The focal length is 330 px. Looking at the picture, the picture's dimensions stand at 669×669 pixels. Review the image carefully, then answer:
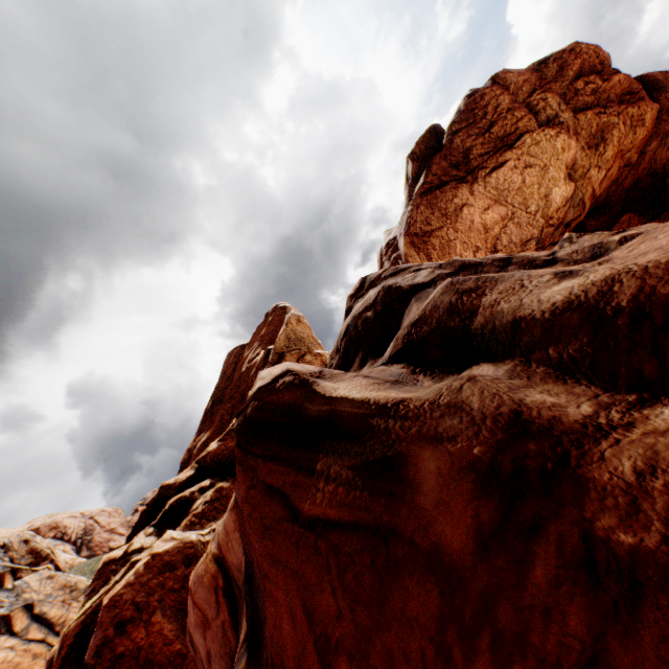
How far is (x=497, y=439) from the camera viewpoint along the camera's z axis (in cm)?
324

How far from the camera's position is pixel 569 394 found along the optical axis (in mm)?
3426

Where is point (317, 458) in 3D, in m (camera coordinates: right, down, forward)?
(-0.23, 1.63, 4.41)

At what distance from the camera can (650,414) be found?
2820mm

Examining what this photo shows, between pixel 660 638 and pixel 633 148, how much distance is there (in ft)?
111

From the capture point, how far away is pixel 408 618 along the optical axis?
3078 millimetres

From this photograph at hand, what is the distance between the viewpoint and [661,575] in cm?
214

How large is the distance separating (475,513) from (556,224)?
95.4 ft

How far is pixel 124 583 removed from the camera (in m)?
10.9

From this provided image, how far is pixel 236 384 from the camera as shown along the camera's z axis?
83.3ft

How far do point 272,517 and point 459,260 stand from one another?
684 centimetres

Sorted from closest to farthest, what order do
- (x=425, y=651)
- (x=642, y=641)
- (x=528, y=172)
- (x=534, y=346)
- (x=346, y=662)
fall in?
(x=642, y=641) < (x=425, y=651) < (x=346, y=662) < (x=534, y=346) < (x=528, y=172)

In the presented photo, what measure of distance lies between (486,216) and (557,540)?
88.8ft

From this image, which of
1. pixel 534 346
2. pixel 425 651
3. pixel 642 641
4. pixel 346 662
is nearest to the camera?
pixel 642 641

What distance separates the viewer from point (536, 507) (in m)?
2.76

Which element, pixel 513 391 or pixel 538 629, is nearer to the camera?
pixel 538 629

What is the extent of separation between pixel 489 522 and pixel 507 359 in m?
2.15

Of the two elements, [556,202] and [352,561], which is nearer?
[352,561]

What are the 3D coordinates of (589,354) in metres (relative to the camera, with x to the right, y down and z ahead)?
(2.66, 0.21, 3.50)

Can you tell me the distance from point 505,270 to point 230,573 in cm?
950

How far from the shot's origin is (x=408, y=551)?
329 cm

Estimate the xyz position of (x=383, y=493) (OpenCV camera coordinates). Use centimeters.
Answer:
(53, 173, 362)

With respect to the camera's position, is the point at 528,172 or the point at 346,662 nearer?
the point at 346,662
